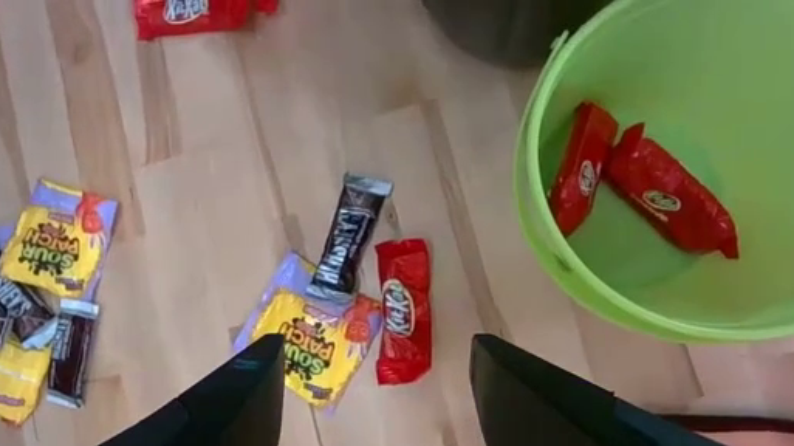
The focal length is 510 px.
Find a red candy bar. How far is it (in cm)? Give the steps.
Position in the image: (404, 264)
Edges: (403, 240), (403, 383)
Size in the image = 383 - 240 = 143 px
Actual size: about 8.7 cm
Depth = focal length * actual size / size in the image = 510 * 8.7 / 143 = 31.0 cm
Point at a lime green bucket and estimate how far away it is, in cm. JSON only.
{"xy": [711, 68], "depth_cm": 24.4}
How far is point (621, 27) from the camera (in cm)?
21.4
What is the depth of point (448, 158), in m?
0.33
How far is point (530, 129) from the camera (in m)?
0.20
